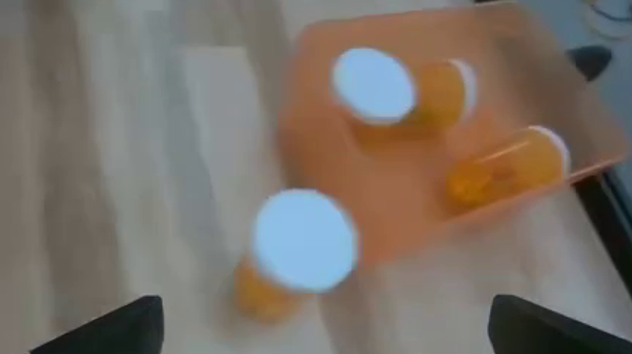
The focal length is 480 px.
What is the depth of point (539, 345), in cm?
8.7
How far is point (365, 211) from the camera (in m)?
0.24
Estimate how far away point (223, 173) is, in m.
0.28
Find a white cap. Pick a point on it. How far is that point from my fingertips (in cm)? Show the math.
Where the fingertips would meet: pixel (329, 311), depth ≈ 10.9 cm
White cap: pixel (304, 241), depth ≈ 19.5 cm
Ahead = object depth - fingertip depth = 19.5 - 10.9 = 8.6 cm
Right of the fingertips ≈ -0.2 cm
Down from the fingertips ≈ -1.4 cm
Total distance = sqrt(ahead^2 + right^2 + down^2) = sqrt(8.6^2 + (-0.2)^2 + (-1.4)^2) = 8.7 cm
